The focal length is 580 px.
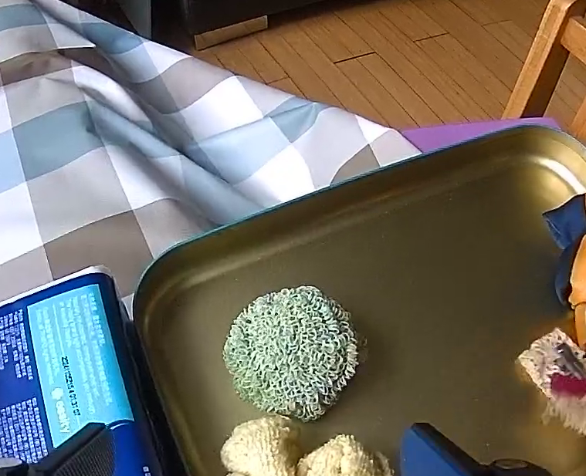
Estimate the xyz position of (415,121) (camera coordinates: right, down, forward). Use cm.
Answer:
(21.2, -20.3, 97.0)

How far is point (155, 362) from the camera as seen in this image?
0.28 metres

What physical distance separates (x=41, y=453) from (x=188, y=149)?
323 mm

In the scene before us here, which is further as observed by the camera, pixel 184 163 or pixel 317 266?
pixel 184 163

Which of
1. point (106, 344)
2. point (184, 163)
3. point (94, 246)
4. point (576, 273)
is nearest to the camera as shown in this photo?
point (106, 344)

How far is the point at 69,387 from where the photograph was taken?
8.91 inches

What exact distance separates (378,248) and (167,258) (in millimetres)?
120

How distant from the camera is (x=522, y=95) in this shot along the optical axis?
433 mm

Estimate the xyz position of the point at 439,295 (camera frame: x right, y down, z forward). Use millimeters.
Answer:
(82, 31, 315)

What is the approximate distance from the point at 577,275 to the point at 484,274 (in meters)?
0.06

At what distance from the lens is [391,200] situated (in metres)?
0.35

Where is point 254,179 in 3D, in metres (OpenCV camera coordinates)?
(-0.031, -0.047, 0.461)

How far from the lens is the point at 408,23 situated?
44.95 inches

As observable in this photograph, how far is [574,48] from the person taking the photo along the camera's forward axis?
37.8 cm

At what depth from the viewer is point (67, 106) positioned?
1.365 ft

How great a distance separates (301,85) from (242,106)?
542 mm

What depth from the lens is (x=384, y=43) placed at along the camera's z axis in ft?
3.61

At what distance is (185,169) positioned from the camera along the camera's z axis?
1.383 feet

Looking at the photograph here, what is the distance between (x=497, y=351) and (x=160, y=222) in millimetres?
215

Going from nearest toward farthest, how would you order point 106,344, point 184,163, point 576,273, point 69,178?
point 106,344, point 576,273, point 69,178, point 184,163

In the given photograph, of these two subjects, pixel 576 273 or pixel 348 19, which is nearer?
pixel 576 273

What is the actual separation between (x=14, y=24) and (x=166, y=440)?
1.532ft

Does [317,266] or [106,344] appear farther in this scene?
[317,266]
